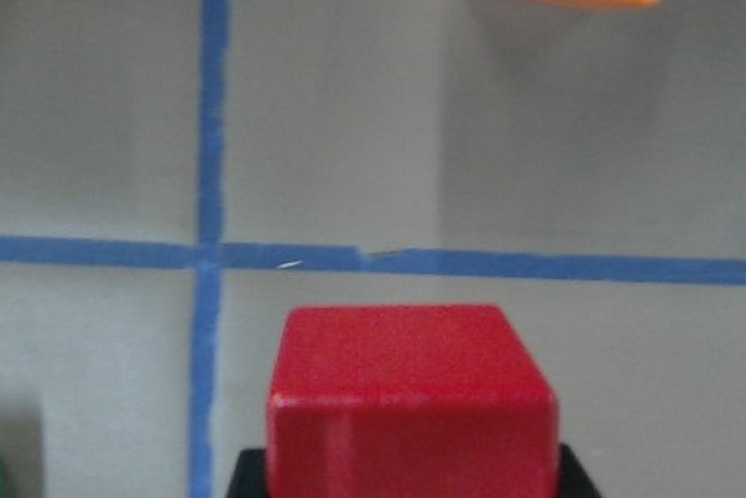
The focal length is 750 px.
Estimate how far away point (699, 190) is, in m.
0.272
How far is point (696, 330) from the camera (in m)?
0.284
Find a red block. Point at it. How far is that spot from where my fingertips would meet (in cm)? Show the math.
Where the fingertips would meet: at (404, 490), depth ≈ 16.0 cm
Red block: at (414, 442), depth ≈ 12.7 cm
Forward = object depth - fingertip depth = 12.7 - 16.0 = -3.3 cm
Right of the fingertips ≈ -0.1 cm
Down from the fingertips ≈ -2.1 cm
Straight-line distance = sqrt(forward^2 + right^2 + down^2) = sqrt((-3.3)^2 + (-0.1)^2 + (-2.1)^2) = 3.9 cm
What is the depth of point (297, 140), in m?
0.265
